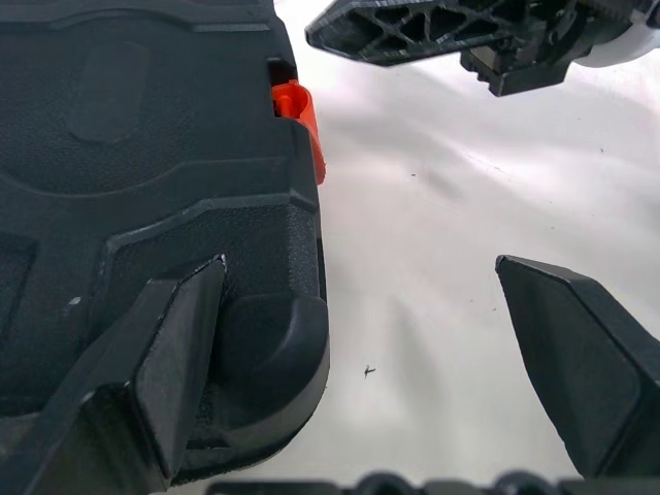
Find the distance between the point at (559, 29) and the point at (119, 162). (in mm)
158 millimetres
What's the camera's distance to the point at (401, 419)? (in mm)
141 millimetres
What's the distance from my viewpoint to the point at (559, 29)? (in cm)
14.5 centimetres
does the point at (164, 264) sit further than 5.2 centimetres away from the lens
Yes
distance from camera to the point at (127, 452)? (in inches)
2.4 inches
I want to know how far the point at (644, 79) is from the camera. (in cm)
30.0 centimetres
